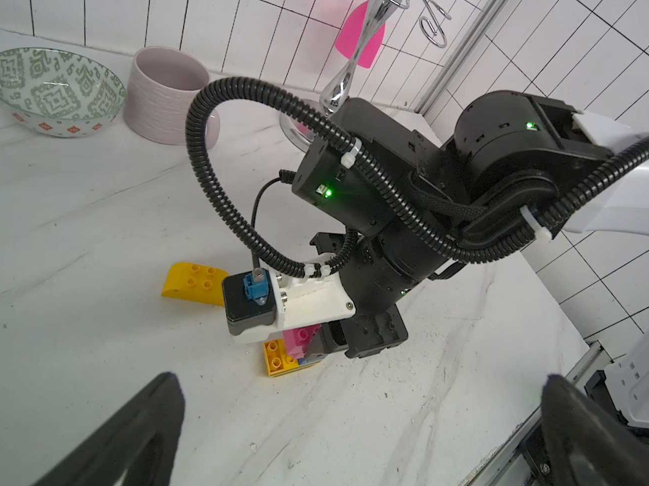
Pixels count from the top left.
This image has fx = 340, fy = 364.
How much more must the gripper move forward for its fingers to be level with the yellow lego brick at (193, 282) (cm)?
21.3 cm
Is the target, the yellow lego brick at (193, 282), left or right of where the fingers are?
Left
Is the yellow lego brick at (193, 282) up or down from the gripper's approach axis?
Down
